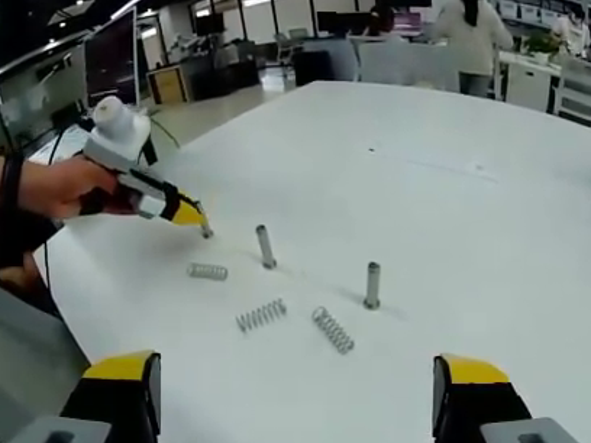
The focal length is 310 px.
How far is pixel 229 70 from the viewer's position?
187.89 inches

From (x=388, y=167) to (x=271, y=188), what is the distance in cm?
21.2

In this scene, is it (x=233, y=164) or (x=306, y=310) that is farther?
(x=233, y=164)

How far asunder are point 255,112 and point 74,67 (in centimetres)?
602.8

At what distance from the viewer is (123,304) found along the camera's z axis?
1.123 feet

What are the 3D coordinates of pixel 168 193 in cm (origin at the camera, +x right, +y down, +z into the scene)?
(-16.2, -3.7, 36.9)

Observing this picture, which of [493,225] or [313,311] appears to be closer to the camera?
[313,311]

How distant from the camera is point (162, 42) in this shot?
5051 millimetres

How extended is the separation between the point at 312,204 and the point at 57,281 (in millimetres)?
446

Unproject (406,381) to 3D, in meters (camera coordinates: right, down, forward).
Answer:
(0.097, 0.138, 0.228)

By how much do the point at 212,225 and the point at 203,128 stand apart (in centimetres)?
337.2

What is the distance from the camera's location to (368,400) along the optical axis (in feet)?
0.72

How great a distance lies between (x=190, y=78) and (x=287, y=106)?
4.55 metres

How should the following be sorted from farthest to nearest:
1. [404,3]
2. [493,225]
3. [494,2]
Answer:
[494,2] > [404,3] > [493,225]

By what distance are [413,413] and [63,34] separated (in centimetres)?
710.2

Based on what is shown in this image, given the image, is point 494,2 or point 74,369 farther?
point 494,2

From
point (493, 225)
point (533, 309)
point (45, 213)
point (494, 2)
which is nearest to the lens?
point (533, 309)

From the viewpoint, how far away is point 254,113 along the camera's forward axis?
0.92 m

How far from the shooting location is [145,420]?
69 millimetres

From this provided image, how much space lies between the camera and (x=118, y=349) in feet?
0.94

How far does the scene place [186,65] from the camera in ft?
14.69

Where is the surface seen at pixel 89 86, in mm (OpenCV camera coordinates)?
(-596, -397, 680)

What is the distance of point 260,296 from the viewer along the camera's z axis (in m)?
0.33
